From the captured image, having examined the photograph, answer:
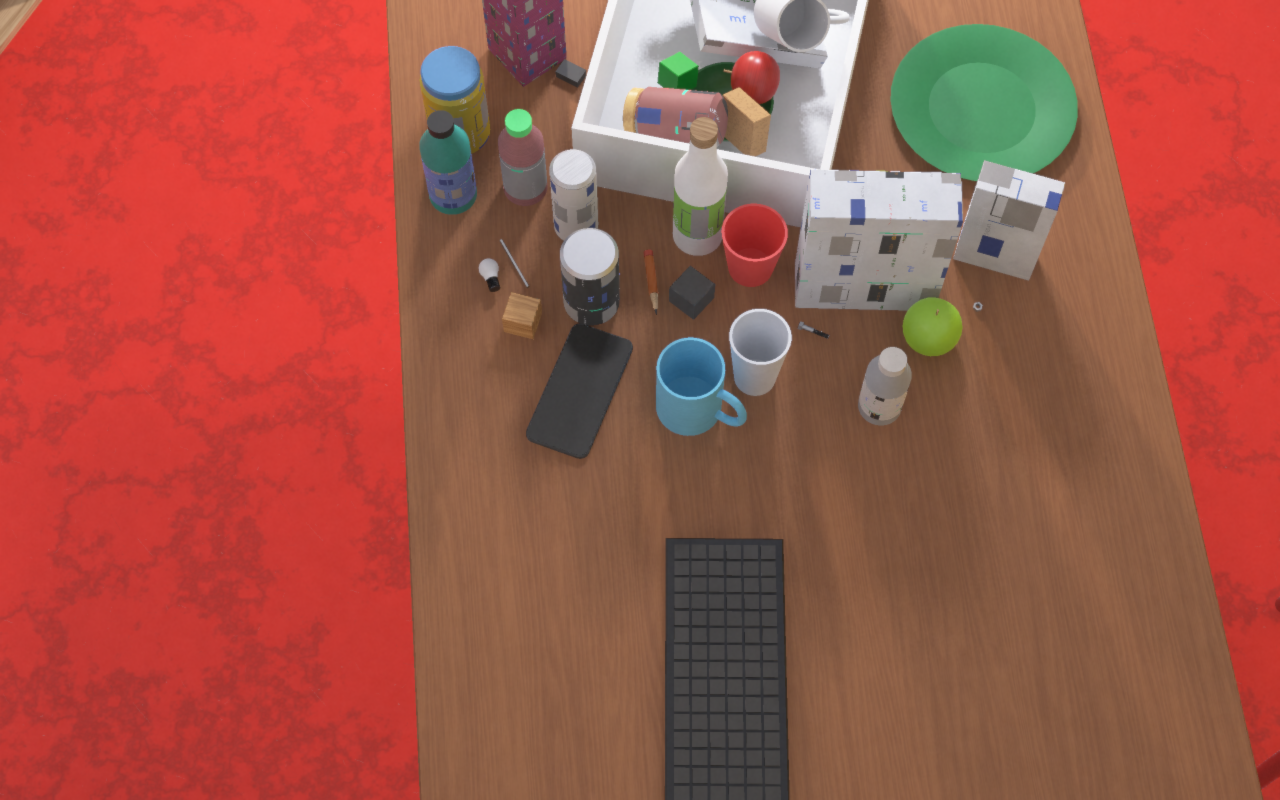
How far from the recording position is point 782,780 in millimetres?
1920

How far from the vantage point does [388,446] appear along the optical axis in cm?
307.8

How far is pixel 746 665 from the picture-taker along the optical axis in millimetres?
1968

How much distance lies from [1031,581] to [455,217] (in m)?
0.80

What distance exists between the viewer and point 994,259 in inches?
85.01

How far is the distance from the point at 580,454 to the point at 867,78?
620 millimetres

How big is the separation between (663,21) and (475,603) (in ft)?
2.61

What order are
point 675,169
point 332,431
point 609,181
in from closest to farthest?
point 675,169, point 609,181, point 332,431

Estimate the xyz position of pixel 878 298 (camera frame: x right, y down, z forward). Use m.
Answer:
(0.277, -0.118, 2.134)

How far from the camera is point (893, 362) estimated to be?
199.7 centimetres

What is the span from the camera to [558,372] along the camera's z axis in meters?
2.12

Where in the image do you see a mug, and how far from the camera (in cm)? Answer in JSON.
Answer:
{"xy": [796, 22], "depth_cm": 223.8}

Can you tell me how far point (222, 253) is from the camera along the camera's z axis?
3228mm

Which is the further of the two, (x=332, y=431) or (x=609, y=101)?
(x=332, y=431)

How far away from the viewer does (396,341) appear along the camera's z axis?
315.8 centimetres

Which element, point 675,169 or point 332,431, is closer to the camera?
point 675,169

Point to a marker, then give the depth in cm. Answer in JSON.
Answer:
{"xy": [651, 277], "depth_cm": 216.6}

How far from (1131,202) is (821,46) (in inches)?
47.30

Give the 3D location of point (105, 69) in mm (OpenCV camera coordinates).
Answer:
(-984, -608, 3385)
